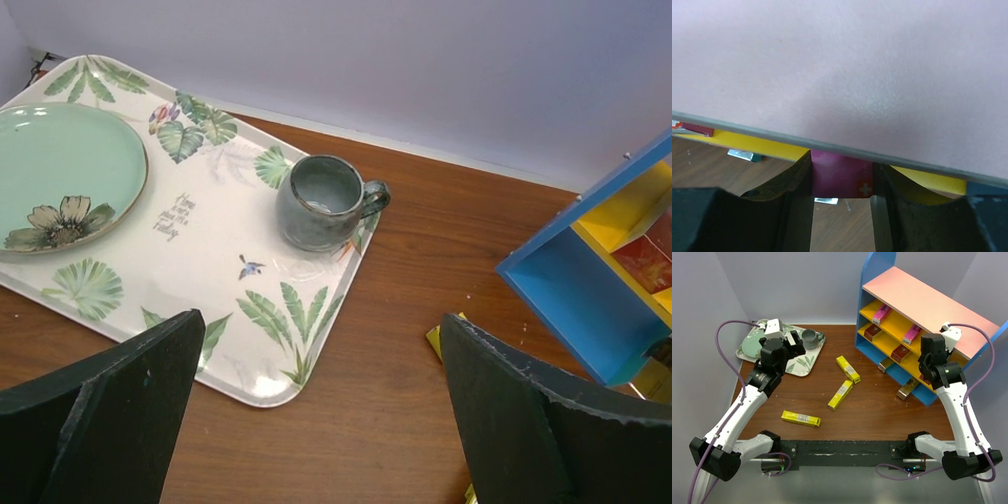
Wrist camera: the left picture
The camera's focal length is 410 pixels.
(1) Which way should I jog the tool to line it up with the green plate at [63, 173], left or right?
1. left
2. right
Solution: 1. left
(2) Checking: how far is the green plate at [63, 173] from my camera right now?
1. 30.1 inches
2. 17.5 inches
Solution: 2. 17.5 inches
